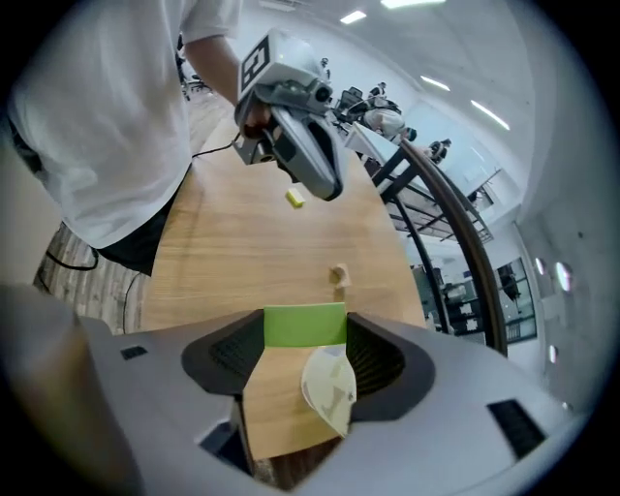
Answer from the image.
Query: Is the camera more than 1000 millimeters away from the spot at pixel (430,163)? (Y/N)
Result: N.
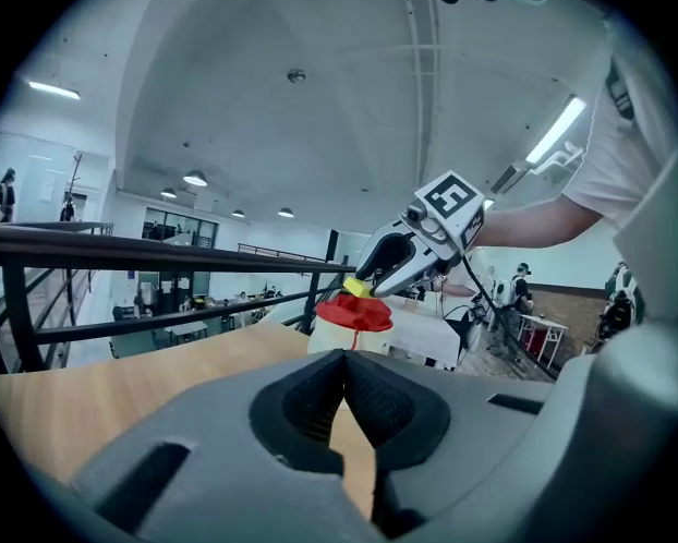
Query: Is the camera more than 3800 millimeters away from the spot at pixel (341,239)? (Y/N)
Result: Y.
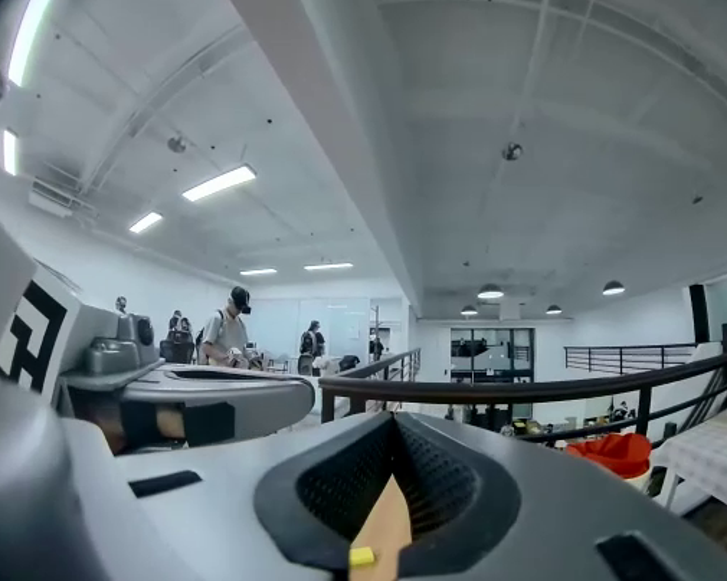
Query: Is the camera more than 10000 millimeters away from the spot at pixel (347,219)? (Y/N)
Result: N.
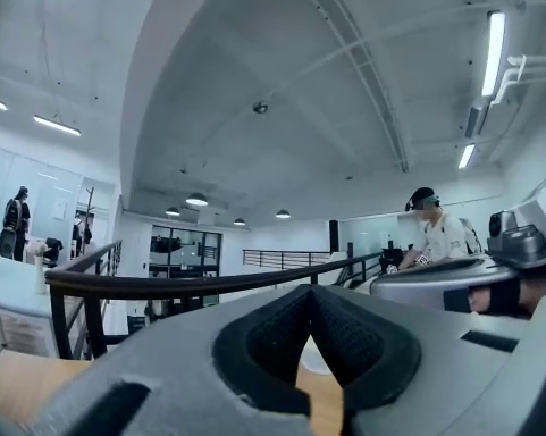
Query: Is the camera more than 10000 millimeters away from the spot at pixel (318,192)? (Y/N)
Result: N.
